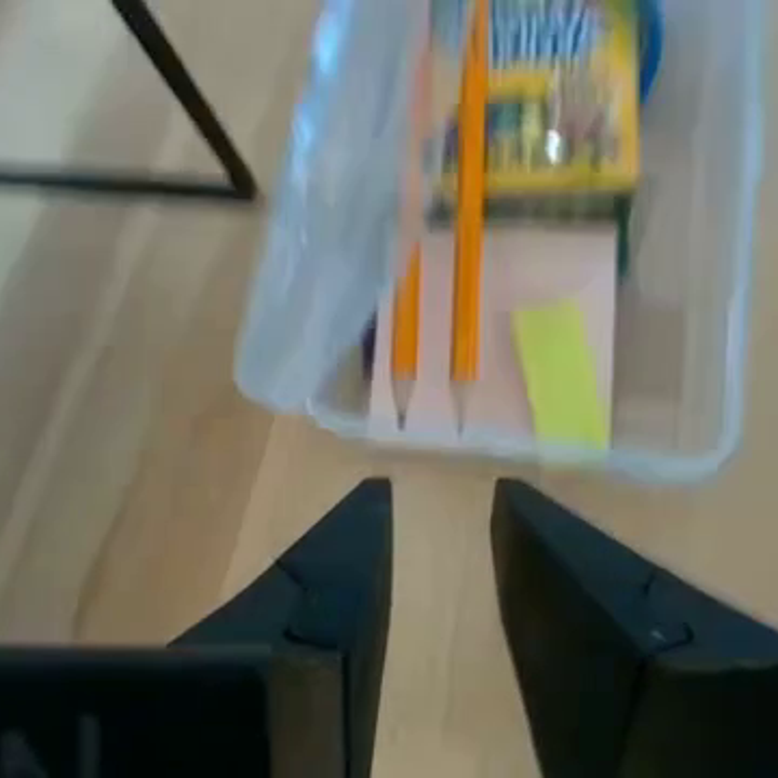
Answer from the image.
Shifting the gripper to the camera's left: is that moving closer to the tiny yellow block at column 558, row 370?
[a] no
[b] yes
[a]
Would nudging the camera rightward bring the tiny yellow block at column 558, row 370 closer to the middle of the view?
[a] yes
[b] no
[a]
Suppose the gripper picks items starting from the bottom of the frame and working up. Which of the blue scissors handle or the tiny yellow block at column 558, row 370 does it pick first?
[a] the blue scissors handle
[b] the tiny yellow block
[b]
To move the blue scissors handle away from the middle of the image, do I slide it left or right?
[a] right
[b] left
[a]
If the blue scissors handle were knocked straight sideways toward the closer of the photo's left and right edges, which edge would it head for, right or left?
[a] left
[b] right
[b]
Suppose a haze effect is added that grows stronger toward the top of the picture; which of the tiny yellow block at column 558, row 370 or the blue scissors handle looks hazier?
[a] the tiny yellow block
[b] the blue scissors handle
[b]
